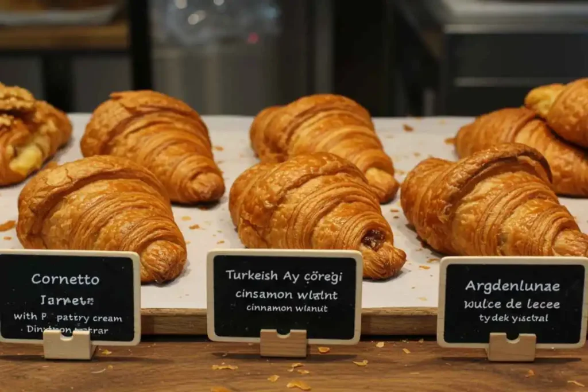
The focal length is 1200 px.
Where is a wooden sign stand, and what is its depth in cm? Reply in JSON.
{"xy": [68, 345], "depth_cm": 74.1}
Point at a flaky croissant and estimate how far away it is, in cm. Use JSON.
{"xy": [313, 211], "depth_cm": 84.1}
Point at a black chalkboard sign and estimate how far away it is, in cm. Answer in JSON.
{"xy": [285, 294], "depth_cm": 73.6}
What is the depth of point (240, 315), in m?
0.740
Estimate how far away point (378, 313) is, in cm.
77.8
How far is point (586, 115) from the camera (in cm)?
96.9
